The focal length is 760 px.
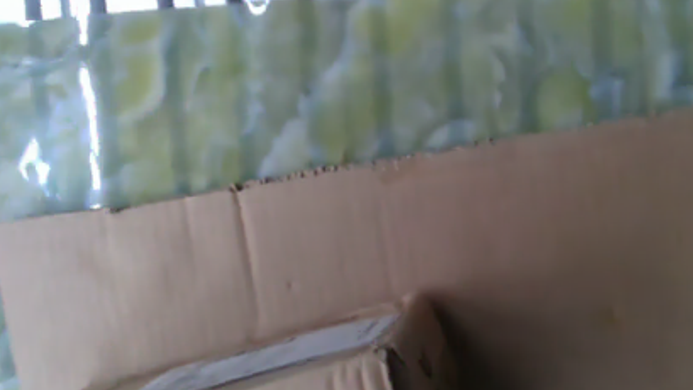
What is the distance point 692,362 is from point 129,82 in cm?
33.3

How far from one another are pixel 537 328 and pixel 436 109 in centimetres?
12.6

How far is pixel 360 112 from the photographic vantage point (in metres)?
0.409

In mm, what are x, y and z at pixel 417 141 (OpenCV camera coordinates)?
(38, -28, 403)

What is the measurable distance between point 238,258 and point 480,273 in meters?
0.131

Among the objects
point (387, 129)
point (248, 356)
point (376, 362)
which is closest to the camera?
point (376, 362)

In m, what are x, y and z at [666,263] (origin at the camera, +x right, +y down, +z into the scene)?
(0.161, 0.034, 0.372)

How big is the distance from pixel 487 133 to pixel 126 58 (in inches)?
7.93

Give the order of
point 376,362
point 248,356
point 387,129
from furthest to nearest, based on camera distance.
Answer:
point 387,129, point 248,356, point 376,362

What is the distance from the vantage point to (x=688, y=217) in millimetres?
370

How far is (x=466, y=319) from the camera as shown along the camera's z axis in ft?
1.293

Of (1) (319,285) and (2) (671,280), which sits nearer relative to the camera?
(2) (671,280)

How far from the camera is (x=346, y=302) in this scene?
16.03 inches

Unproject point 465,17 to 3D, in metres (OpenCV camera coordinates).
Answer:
(0.062, -0.092, 0.397)

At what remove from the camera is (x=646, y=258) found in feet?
1.228

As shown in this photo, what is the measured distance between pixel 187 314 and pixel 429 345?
0.495ft

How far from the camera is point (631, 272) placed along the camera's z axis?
376 millimetres

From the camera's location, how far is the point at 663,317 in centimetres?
37.3

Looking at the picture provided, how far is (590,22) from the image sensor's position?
0.384m

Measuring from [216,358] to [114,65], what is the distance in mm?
171

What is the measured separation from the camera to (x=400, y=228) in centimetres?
40.1

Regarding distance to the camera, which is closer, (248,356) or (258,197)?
(248,356)
